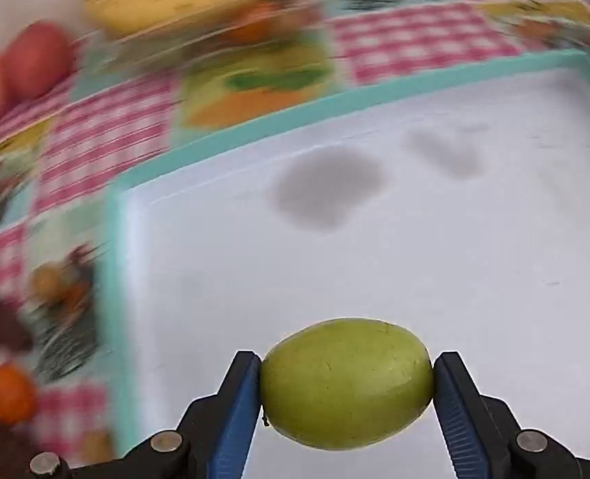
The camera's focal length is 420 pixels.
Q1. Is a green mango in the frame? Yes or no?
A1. Yes

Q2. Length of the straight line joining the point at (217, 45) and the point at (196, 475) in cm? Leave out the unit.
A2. 30.0

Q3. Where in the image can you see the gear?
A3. Not visible

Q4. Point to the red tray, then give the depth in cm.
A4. Can't see any red tray

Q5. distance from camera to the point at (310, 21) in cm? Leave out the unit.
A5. 29.1

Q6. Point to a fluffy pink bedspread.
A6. Can't see any fluffy pink bedspread

